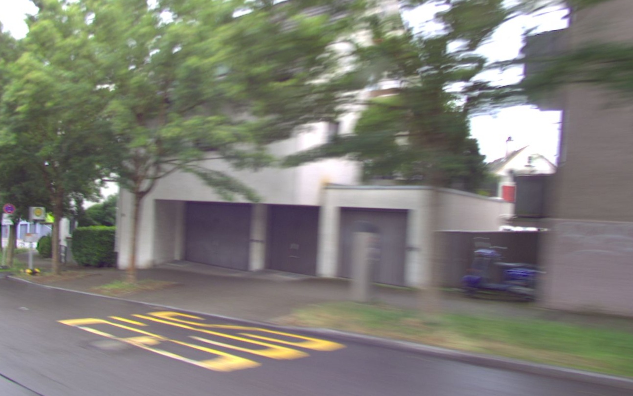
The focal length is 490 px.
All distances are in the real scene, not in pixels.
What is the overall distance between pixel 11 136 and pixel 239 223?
7938mm

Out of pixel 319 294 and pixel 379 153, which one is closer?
pixel 379 153

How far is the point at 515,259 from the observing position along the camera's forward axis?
39.2 ft

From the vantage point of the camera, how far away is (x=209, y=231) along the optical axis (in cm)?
1879

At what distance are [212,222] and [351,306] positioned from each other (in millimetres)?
9944

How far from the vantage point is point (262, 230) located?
16.8m

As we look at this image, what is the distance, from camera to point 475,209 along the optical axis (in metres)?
16.2

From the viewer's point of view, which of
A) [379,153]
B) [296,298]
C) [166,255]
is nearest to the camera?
[379,153]

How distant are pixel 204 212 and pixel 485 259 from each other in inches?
441

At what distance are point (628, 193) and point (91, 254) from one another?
19.7m

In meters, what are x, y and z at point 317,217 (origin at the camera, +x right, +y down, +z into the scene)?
(0.00, 0.63, 15.69)

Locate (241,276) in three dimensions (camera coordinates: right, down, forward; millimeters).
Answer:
(-2544, 2573, 16134)

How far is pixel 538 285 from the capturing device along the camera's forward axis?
11.0 metres

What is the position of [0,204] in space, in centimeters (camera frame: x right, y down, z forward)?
(-1566, 27, 2257)

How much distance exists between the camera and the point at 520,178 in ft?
38.1

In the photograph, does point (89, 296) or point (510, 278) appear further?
point (89, 296)

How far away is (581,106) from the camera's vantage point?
1004cm

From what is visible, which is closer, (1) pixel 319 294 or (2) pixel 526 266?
(2) pixel 526 266

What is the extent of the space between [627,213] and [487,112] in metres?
3.61

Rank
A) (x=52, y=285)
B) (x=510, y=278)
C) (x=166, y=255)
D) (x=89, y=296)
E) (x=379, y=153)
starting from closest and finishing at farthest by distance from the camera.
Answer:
(x=379, y=153), (x=510, y=278), (x=89, y=296), (x=52, y=285), (x=166, y=255)

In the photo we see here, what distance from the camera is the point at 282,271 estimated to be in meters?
16.4

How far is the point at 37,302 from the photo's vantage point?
36.3 ft

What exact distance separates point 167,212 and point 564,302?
14.3 m
